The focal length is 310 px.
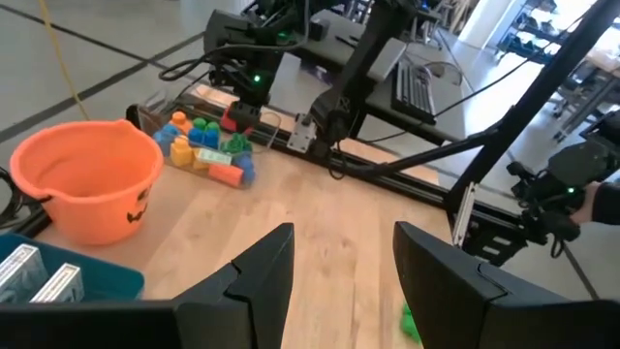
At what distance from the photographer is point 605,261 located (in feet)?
7.900

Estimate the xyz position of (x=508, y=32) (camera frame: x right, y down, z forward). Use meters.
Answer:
(2.885, -2.143, 4.583)

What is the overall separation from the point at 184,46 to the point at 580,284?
3.757 m

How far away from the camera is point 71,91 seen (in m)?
2.017

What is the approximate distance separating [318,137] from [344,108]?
10.2 cm

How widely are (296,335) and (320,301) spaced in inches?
2.73

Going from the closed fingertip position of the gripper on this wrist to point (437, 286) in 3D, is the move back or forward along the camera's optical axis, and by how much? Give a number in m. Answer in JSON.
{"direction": "back", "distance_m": 0.035}

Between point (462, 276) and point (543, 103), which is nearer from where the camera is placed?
point (462, 276)

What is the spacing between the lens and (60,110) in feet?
6.115

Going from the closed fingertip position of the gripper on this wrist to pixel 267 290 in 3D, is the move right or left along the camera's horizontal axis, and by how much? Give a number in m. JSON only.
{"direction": "left", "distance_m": 0.020}

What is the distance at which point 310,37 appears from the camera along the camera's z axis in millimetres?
1070

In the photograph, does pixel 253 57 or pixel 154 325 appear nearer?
pixel 154 325

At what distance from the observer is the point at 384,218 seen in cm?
71.2

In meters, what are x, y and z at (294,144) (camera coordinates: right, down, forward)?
(-0.044, -0.082, 0.786)

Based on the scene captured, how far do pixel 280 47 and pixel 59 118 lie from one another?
1935mm

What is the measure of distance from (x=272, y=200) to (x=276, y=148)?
17.7 centimetres

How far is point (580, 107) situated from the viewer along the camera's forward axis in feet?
13.020

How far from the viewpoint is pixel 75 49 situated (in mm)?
2385

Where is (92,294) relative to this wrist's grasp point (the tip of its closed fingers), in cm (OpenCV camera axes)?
(-29.7, 13.3, 29.5)

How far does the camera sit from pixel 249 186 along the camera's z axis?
0.658 meters

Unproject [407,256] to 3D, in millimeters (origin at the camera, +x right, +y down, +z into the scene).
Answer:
(28, 23, 92)

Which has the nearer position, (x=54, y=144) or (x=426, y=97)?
(x=54, y=144)

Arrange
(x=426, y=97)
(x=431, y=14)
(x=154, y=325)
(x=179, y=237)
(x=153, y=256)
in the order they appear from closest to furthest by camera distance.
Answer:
(x=154, y=325) → (x=153, y=256) → (x=179, y=237) → (x=426, y=97) → (x=431, y=14)

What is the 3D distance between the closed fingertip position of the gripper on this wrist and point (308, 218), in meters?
0.534

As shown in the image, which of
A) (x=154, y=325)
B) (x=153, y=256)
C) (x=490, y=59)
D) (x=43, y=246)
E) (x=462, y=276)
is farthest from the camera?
(x=490, y=59)

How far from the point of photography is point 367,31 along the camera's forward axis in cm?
63.3

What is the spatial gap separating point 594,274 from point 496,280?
3.008 meters
